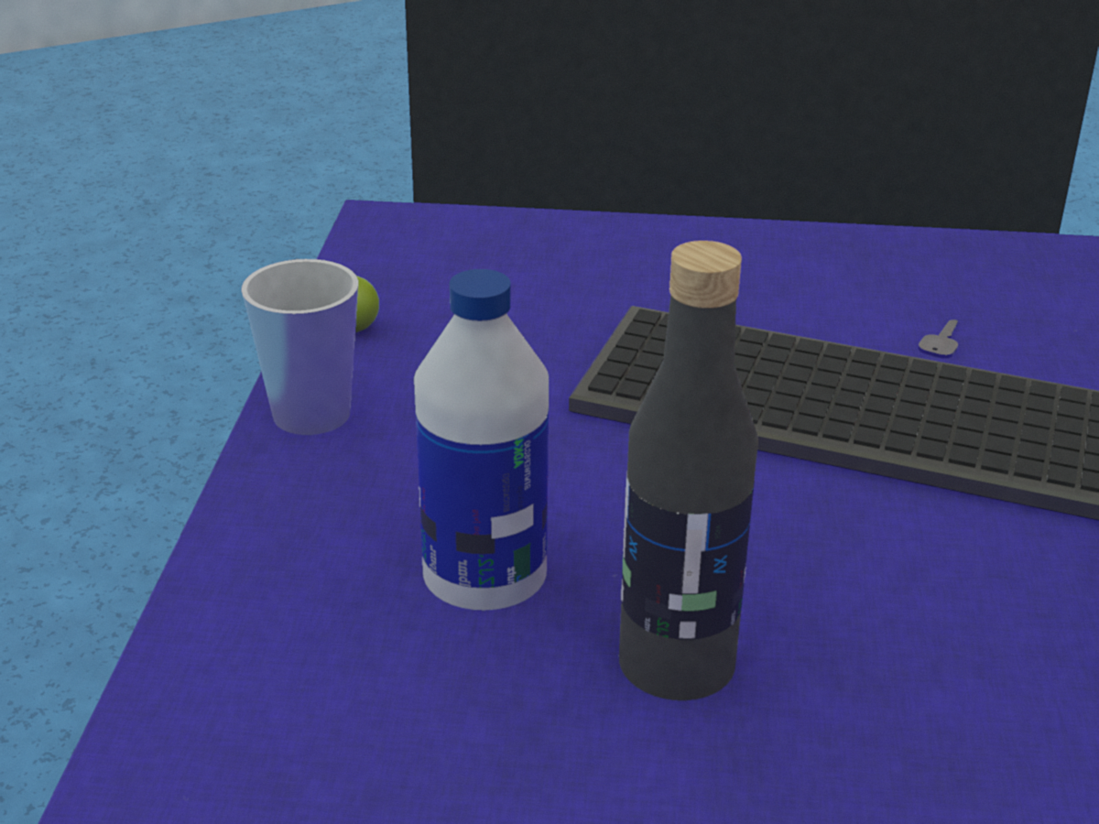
Relative to the camera, is the cup near <304, 341> farther off than the bottle near <690, 492>?
[A] No [B] Yes
B
Estimate how far from the lens the keyboard near <882, 413> is.
[A] 0.431 metres [B] 2.079 metres [C] 4.564 metres [D] 0.947 metres
D
What's the distance to point <278, 239> from the camera position?
[A] 2.622 metres [B] 1.612 metres
A
distance camera point <774, 452>
[A] 0.933 metres [B] 0.524 metres [C] 2.956 metres [D] 1.660 metres
A
In this picture, how far from the camera is the key near <940, 342>?
[A] 1.690 metres [B] 1.047 metres
B
